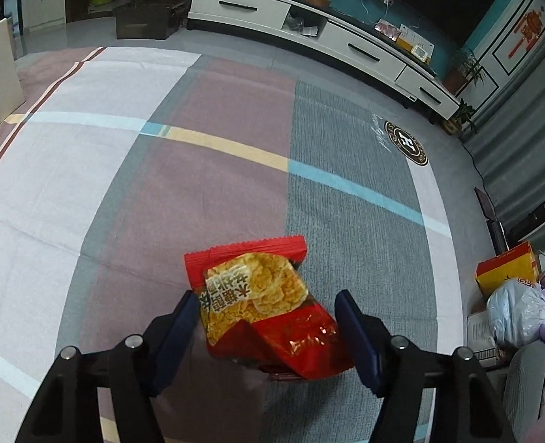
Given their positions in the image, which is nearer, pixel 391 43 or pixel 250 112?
pixel 250 112

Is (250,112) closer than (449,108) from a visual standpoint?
Yes

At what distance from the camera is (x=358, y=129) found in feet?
0.845

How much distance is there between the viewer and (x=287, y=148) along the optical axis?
20.1 cm

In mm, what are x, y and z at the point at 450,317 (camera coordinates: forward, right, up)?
(177, 177, -91)

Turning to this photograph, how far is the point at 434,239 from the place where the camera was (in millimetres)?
217

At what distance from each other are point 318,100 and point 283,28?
1.414 metres

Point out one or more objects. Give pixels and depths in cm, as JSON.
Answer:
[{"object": "red snack packet", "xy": [263, 306], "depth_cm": 10.0}, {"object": "white tv cabinet", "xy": [314, 29], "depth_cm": 117.8}]

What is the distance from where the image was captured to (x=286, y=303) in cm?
10.2

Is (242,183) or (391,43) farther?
(391,43)

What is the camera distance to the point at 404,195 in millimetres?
229

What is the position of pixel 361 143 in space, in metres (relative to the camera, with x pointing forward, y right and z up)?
(0.245, 0.098, 0.086)

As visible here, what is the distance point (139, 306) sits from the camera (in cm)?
11.1

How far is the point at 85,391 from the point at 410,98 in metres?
2.016

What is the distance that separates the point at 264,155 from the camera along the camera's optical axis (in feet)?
0.618

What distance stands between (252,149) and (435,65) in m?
2.122

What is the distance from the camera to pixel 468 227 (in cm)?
107.9

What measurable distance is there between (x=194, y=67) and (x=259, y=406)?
0.314m
